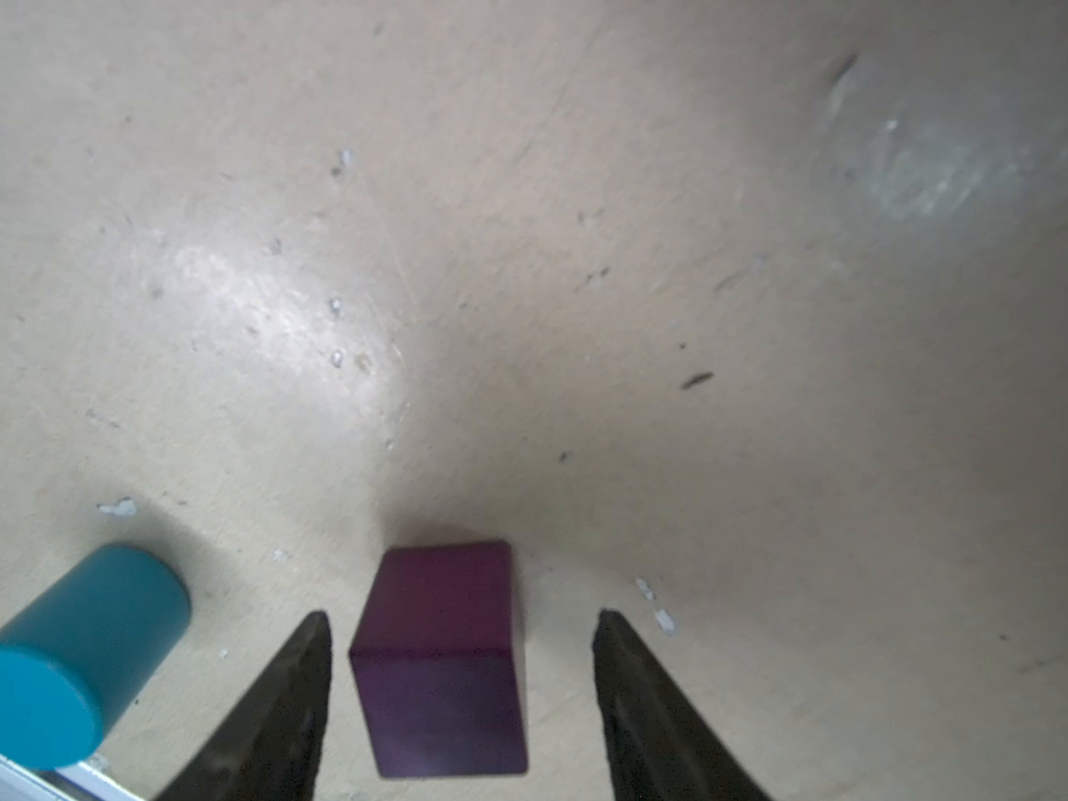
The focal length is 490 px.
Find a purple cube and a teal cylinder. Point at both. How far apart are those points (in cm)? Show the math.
Purple cube: pixel (436, 645), depth ≈ 8.7 cm
Teal cylinder: pixel (52, 678), depth ≈ 9.5 cm
Difference in the image plane ≈ 7.5 cm
Depth difference = 9.5 - 8.7 = 0.8 cm
Total distance = √(difference in the image plane² + depth difference²) = √(7.5² + 0.8²) = 7.5 cm
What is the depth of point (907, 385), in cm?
9.6
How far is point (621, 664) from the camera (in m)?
0.082
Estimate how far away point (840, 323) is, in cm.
9.4
